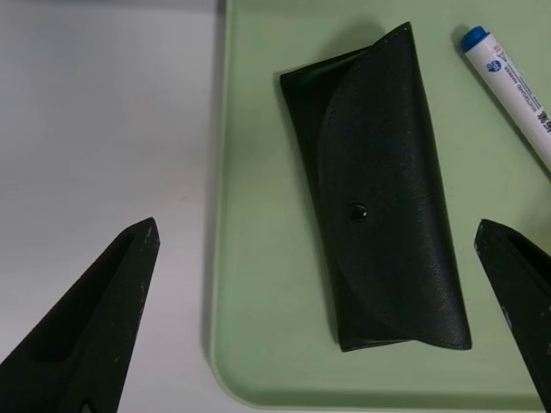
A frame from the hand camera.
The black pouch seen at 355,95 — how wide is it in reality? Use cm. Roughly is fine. 7 cm
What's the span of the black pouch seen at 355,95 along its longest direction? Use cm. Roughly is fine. 16 cm
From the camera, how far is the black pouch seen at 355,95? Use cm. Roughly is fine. 22 cm
